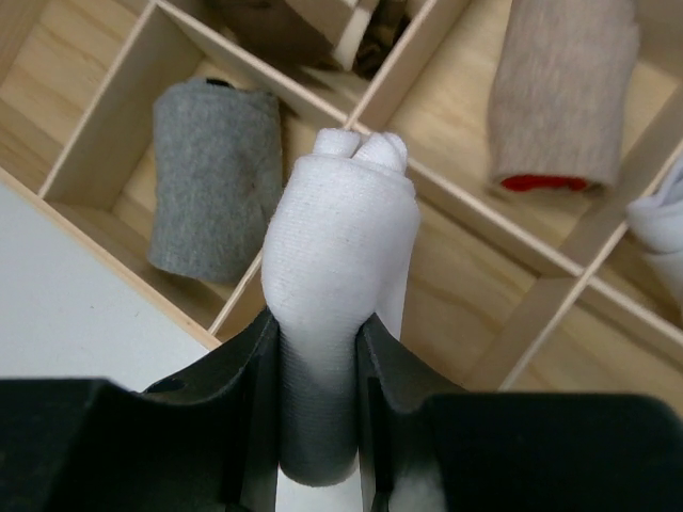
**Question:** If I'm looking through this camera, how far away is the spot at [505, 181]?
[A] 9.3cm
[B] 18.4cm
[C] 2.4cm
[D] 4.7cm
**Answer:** B

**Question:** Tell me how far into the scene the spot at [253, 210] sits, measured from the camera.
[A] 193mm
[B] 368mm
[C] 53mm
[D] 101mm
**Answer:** A

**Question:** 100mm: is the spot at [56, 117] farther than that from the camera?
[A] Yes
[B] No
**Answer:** A

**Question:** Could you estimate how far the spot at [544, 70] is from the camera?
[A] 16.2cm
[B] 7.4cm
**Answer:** A

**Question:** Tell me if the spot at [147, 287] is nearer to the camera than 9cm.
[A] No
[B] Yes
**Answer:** A

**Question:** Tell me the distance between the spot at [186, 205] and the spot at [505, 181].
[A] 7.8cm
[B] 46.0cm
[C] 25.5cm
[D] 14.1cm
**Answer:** D

